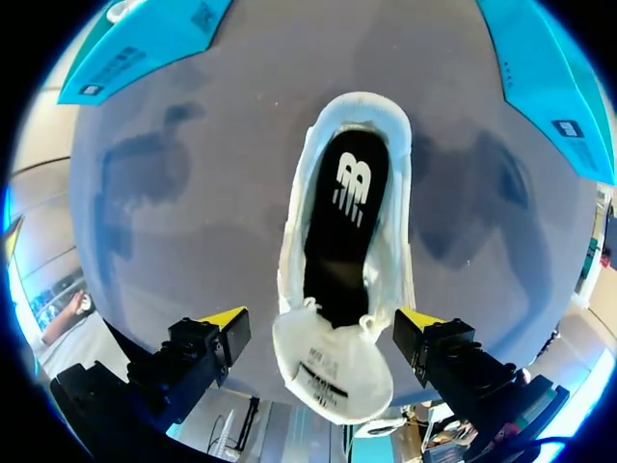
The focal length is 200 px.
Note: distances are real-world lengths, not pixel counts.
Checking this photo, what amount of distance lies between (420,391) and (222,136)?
1.905 ft

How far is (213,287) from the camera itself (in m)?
0.247

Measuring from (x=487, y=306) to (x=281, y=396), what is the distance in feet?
1.437

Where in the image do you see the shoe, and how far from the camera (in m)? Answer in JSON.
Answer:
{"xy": [289, 246], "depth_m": 0.124}

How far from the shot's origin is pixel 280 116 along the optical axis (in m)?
0.179

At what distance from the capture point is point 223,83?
0.165m

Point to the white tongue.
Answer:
(333, 371)

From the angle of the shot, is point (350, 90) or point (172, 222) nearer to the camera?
point (350, 90)

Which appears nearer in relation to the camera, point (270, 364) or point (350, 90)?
point (350, 90)

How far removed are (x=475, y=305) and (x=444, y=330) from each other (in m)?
0.263

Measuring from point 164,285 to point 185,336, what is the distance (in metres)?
0.285

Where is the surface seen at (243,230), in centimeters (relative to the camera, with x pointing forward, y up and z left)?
(21.9, 0.8, 8.9)

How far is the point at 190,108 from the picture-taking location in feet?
0.569

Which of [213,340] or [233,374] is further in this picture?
[233,374]

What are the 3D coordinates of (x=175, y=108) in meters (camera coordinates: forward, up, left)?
(0.172, 0.167, 0.190)

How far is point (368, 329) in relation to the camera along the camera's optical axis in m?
0.137

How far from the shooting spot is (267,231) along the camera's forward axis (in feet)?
0.715

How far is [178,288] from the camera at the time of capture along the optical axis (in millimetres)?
255

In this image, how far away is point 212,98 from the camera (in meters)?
0.171
